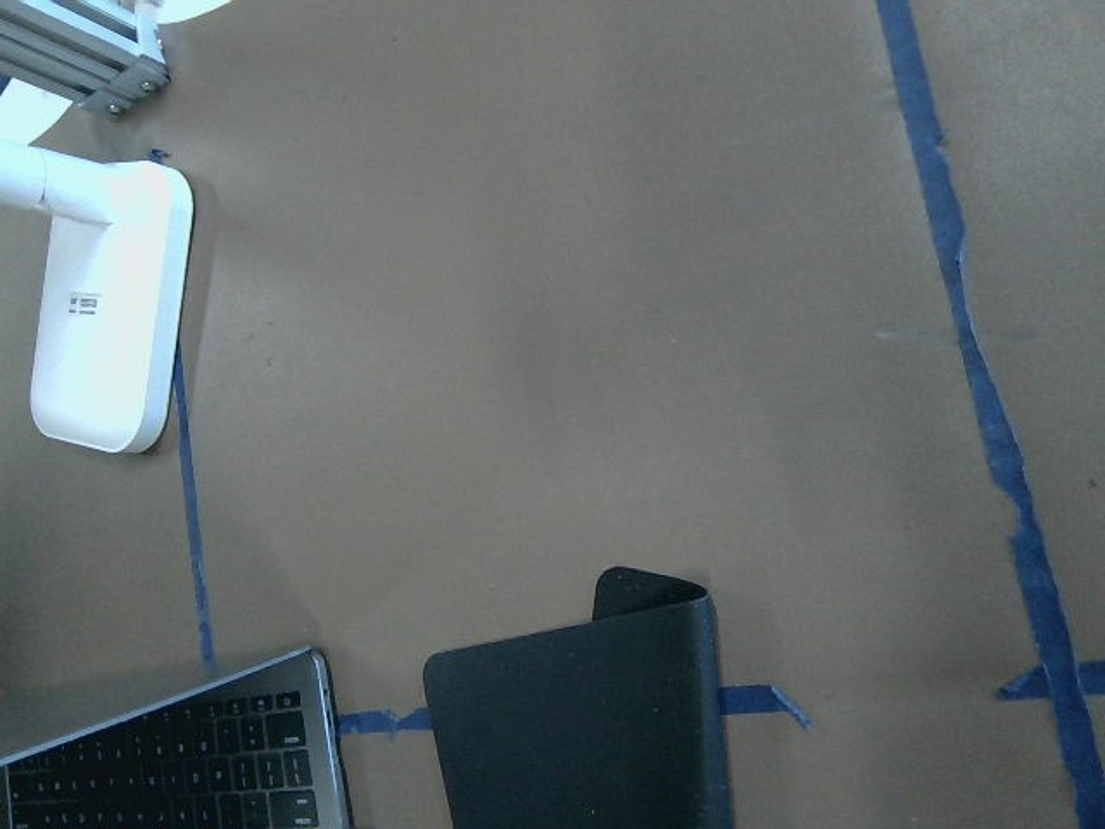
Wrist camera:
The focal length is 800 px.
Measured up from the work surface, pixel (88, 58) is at 2 inches.
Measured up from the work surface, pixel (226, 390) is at 0 inches.
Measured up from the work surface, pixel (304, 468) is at 0 inches.
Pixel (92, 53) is 2 inches above the work surface.
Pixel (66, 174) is 2 inches above the work surface.
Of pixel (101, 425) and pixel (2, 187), pixel (101, 425) is lower.
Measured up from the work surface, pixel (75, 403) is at 1 inch.
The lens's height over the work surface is 12 inches.
